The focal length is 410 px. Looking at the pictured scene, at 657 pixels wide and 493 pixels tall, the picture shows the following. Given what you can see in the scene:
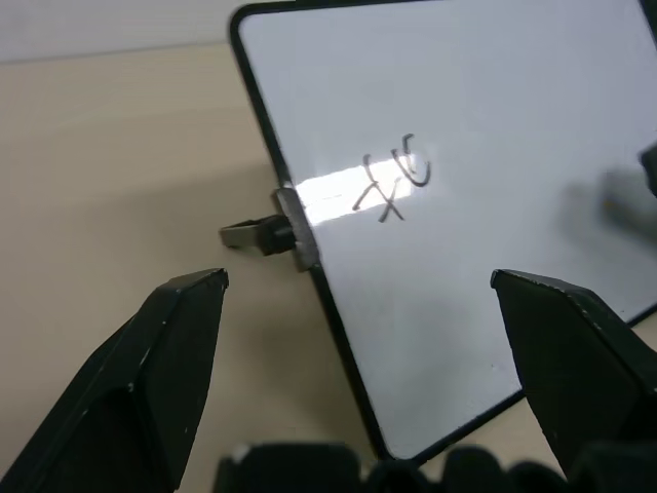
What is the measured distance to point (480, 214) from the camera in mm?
176

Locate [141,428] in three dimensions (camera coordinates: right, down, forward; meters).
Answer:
(-0.029, 0.028, 0.062)

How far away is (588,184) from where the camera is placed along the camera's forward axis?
19.7cm

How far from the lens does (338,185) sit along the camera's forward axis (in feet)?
0.51

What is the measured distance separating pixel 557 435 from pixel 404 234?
9.6cm

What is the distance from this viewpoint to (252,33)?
15.0cm

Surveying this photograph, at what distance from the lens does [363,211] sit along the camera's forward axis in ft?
0.52

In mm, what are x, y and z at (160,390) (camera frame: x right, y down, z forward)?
(-27, 23, 65)

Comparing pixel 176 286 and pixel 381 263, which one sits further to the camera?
pixel 381 263

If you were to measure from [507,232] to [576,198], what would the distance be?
4.6 cm

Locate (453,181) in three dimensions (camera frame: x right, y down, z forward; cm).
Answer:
(5.4, -2.9, 17.4)

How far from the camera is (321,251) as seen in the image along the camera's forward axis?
14.9 cm

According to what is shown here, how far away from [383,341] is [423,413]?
31 mm

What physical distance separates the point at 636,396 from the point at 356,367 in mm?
95

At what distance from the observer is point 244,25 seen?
0.491 ft

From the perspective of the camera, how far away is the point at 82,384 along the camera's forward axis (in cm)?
6.0

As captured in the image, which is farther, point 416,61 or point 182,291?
point 416,61

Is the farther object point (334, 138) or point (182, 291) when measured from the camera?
point (334, 138)

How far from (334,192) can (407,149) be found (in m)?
0.04

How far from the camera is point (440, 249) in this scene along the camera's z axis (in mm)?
167

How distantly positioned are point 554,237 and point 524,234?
0.02 metres
